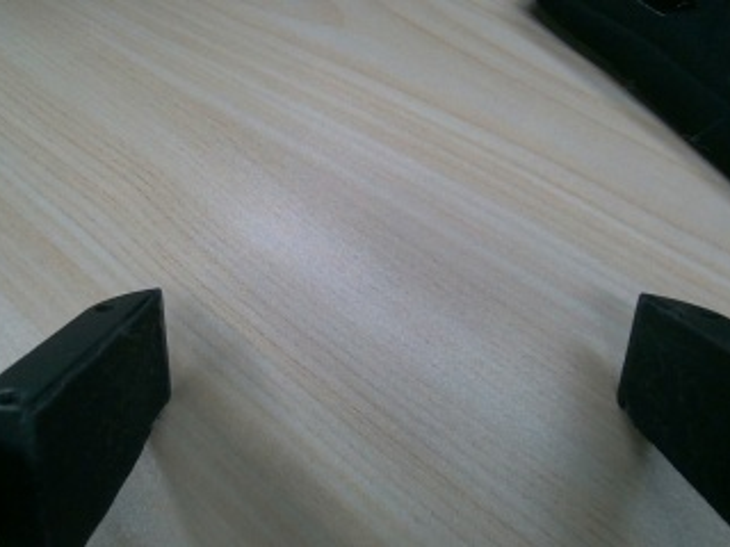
1. nearer the camera? the surface at (496, 156) or the surface at (404, 511)
A) the surface at (404, 511)
B) the surface at (496, 156)
A) the surface at (404, 511)
2. From the camera, how far is the surface at (83, 308)?
A) 10.4 cm
B) 7.1 cm
A) 10.4 cm
3. Judging from the image, how far is the surface at (37, 126) from the surface at (286, 482)?
A) 11.3 cm
B) 19.0 cm
A) 11.3 cm
4. What's the camera depth reading for the surface at (286, 482)?
A) 9.2 cm
B) 4.8 cm
A) 9.2 cm
5. Check which of the surface at (334, 71) and the surface at (407, 466) is farther from the camera.
A) the surface at (334, 71)
B) the surface at (407, 466)
A) the surface at (334, 71)
